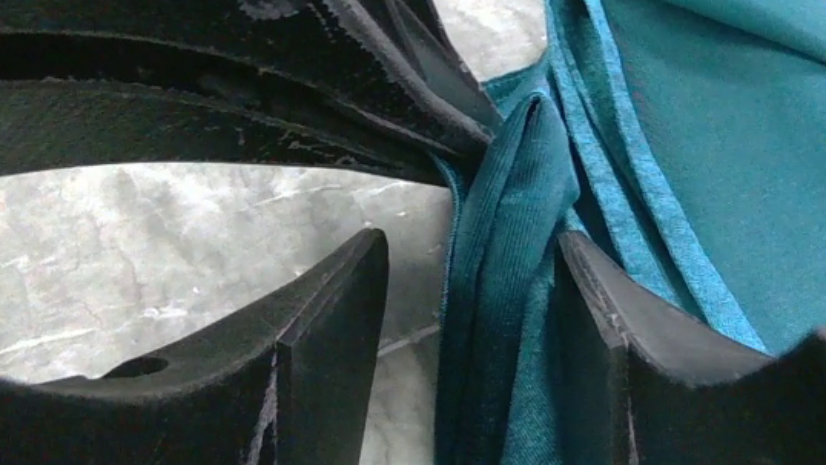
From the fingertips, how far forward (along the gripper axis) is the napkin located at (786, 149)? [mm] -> 25
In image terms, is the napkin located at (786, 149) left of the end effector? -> nope
